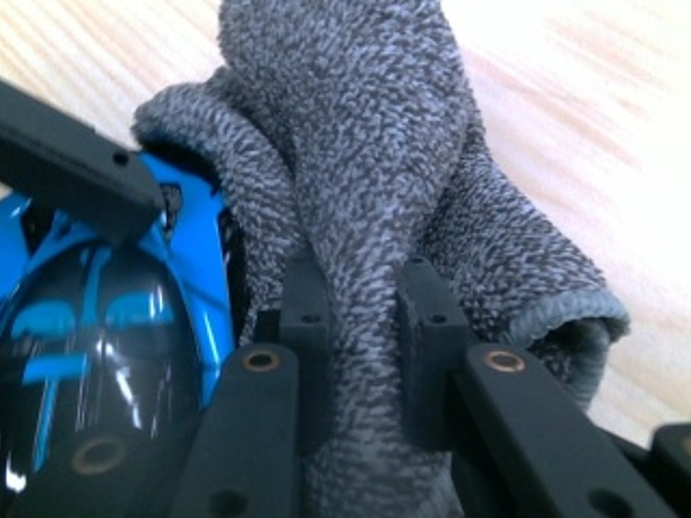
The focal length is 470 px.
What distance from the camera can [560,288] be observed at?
8.0 cm

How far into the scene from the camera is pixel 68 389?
7.7 cm

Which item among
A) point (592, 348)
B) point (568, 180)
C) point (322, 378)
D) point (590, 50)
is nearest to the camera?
point (322, 378)

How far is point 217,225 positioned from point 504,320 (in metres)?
0.059

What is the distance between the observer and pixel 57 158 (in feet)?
0.268

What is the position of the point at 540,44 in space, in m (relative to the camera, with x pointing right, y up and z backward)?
(0.067, 0.075, -0.167)

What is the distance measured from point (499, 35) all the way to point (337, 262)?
132mm

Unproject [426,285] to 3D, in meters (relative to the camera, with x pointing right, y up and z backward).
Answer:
(0.013, -0.004, -0.075)

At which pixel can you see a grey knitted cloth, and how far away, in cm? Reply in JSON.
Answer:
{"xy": [383, 216], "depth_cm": 7.7}

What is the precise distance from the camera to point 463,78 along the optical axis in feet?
0.303

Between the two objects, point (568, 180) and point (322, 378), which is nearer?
point (322, 378)

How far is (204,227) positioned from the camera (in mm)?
102

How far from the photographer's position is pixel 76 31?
0.160m

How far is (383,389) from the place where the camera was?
0.072 meters

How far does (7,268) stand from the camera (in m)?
0.098

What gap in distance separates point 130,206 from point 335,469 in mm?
62

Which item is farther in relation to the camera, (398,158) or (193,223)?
(193,223)

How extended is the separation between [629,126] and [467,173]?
8.5 centimetres
